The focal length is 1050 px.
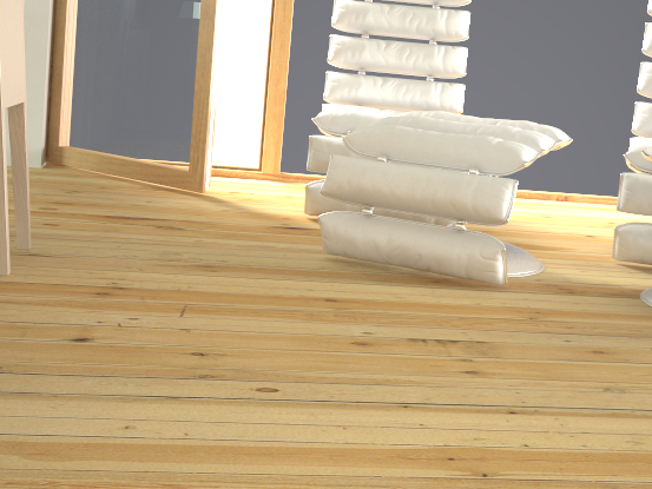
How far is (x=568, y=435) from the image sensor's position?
1.71m

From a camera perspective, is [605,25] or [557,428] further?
[605,25]

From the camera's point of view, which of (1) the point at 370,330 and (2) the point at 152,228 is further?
(2) the point at 152,228

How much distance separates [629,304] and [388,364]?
3.24 ft

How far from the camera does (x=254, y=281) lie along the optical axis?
2.66 metres

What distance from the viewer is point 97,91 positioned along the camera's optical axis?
438 cm

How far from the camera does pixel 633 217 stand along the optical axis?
4.54m

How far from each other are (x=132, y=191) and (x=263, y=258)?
1241 millimetres

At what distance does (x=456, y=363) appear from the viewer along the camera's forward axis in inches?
81.5

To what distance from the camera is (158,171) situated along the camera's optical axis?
4.17 meters

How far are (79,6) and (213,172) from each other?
35.8 inches

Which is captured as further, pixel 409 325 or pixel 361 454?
pixel 409 325

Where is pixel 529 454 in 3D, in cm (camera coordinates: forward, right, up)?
(161, 31, -32)

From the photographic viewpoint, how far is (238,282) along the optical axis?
2635 mm

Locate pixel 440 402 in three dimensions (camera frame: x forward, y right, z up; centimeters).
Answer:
(183, 20, -27)

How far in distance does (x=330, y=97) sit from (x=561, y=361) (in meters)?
2.26

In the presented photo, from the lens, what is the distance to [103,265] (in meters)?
2.70

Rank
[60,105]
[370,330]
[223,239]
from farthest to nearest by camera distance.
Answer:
[60,105], [223,239], [370,330]

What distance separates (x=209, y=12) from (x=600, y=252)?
170 centimetres

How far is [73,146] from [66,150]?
0.12ft

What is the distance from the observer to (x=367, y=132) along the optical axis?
9.89ft

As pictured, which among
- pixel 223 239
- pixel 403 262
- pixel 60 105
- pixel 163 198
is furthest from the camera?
pixel 60 105

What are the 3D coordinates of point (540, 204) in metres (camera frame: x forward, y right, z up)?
(4.71, 0.98, 0.18)
